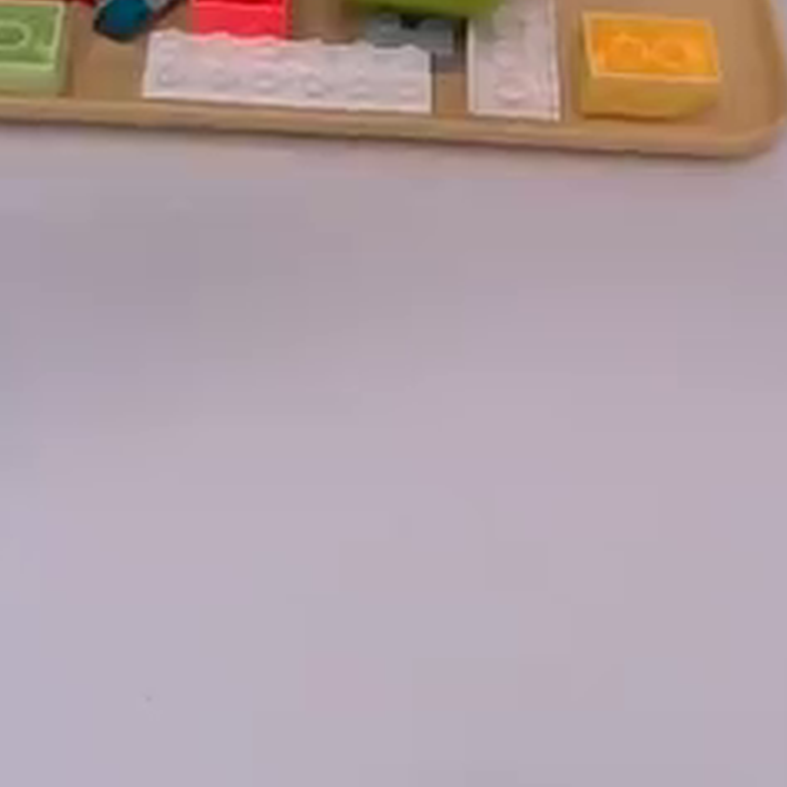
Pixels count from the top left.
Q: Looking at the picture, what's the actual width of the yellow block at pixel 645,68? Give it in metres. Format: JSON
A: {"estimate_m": 0.049}
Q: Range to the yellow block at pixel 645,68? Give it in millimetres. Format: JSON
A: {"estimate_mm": 457}
